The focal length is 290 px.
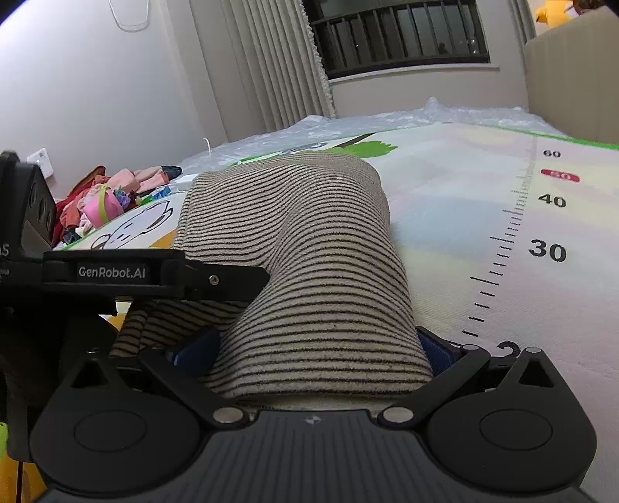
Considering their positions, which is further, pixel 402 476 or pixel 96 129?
pixel 96 129

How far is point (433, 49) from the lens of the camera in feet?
5.002

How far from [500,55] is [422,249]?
2.086 metres

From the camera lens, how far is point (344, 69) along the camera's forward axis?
73.43 inches

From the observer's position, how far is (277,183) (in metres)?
0.170

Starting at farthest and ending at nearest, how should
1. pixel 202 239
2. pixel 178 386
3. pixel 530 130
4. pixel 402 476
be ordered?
pixel 530 130, pixel 202 239, pixel 178 386, pixel 402 476

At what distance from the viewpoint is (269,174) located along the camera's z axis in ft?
0.580

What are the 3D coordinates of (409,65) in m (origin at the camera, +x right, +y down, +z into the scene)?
(0.705, -1.448, 1.645)

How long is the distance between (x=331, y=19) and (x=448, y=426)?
2.504 meters

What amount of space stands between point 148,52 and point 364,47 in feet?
5.098

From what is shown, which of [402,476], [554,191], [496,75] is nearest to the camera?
[402,476]

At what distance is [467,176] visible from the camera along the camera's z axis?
0.289m

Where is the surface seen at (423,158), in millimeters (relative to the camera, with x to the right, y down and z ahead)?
(157, -151, 367)

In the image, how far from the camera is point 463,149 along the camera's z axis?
0.368 m

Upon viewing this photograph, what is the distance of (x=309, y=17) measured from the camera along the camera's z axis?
166.8 centimetres

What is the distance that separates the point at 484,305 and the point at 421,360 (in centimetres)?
6.8

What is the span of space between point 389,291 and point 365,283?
12 mm

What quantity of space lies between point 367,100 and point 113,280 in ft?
7.273

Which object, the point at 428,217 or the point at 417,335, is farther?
the point at 428,217

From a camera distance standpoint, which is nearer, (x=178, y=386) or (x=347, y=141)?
(x=178, y=386)

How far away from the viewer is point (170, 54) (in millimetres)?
1382

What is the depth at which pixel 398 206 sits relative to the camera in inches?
10.45

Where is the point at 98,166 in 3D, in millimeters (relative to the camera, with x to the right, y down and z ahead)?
(-1051, -487, 1075)
